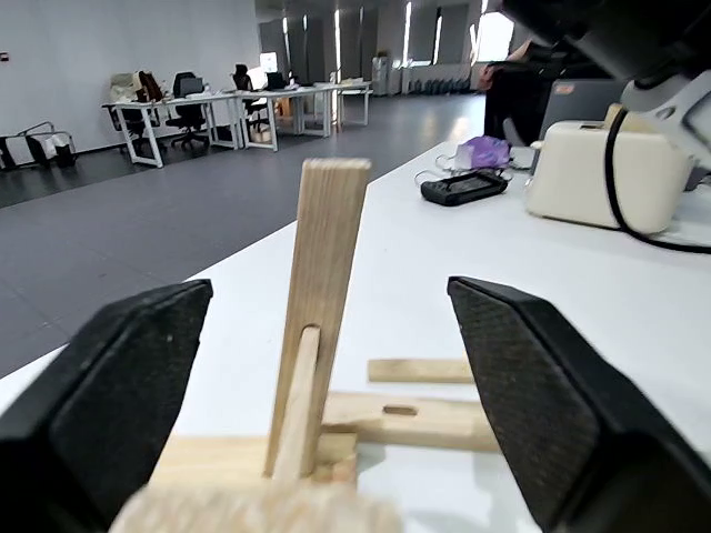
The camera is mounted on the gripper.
Prompt: Let me know the depth of the tall leg at x=323, y=323.
Response: approx. 14.8 centimeters

Prompt: Let me know the depth of pixel x=651, y=33.
Response: approx. 12.9 centimeters

Prompt: Let me know the depth of pixel x=157, y=319.
Response: approx. 7.0 centimeters

Prompt: Let me know the depth of pixel x=133, y=369.
Response: approx. 6.4 centimeters

Prompt: Let me know the depth of pixel x=114, y=312.
Response: approx. 6.6 centimeters

Prompt: Let me know the depth of pixel x=100, y=335.
Response: approx. 6.0 centimeters

